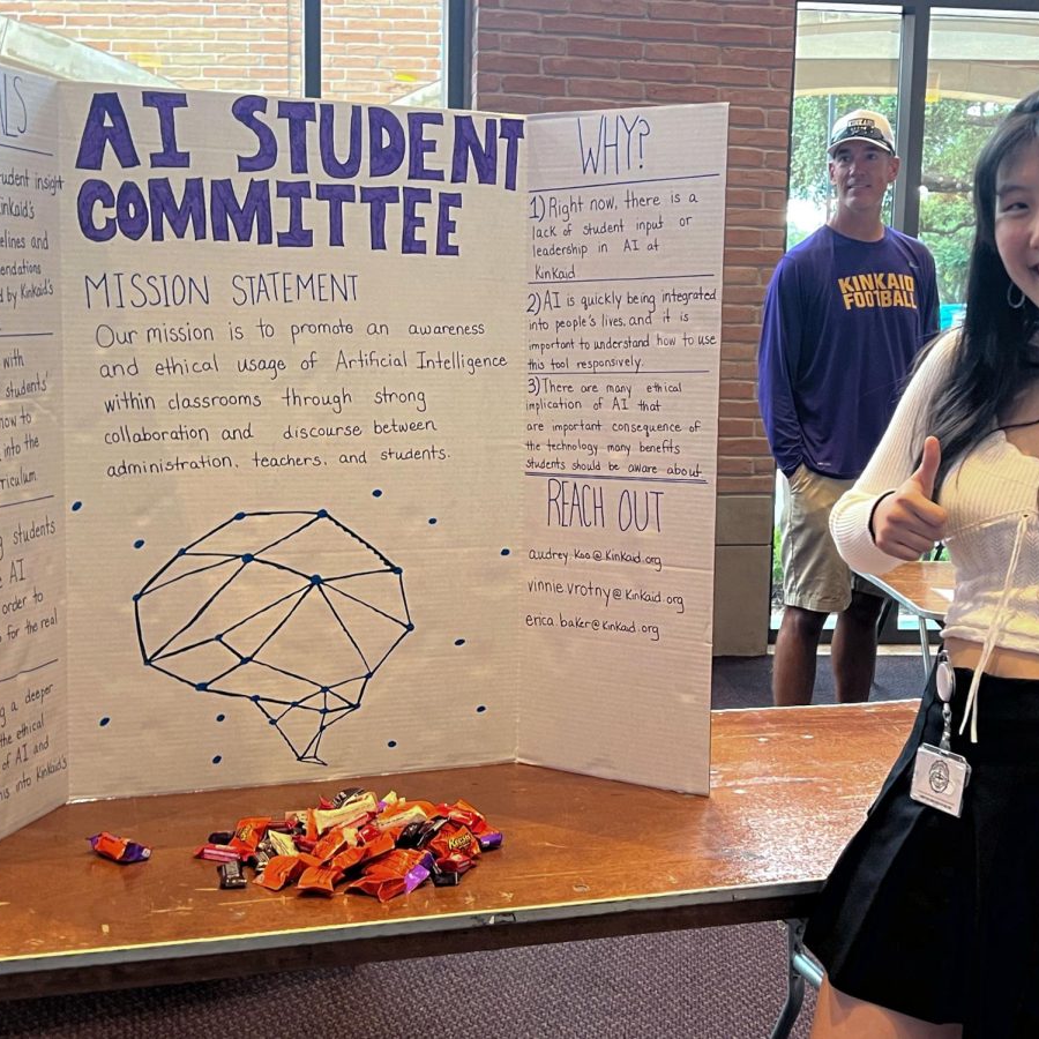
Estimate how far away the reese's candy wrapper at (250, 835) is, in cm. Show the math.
Endpoints: (260, 816), (242, 859)
Physical size ~ 5.4 cm
Apparent size = sqrt((260 - 242)**2 + (859 - 816)**2) = 47 px
Focal length ~ 1290 px
Distance from the camera = focal length * physical size / apparent size = 1290 * 5.4 / 47 = 148.2 cm
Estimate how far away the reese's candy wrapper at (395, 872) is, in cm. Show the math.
Endpoints: (354, 892), (426, 851)
Physical size ~ 8.9 cm
Apparent size = sqrt((426 - 354)**2 + (892 - 851)**2) = 83 px
Distance from the camera = focal length * physical size / apparent size = 1290 * 8.9 / 83 = 138.3 cm
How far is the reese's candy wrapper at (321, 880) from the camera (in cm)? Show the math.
Endpoints: (298, 879), (341, 879)
Physical size ~ 4.6 cm
Apparent size = 341 - 298 = 43 px
Distance from the camera = focal length * physical size / apparent size = 1290 * 4.6 / 43 = 138.0 cm
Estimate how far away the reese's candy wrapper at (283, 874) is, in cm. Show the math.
Endpoints: (296, 853), (268, 890)
Physical size ~ 5.0 cm
Apparent size = sqrt((296 - 268)**2 + (890 - 853)**2) = 46 px
Distance from the camera = focal length * physical size / apparent size = 1290 * 5.0 / 46 = 140.2 cm
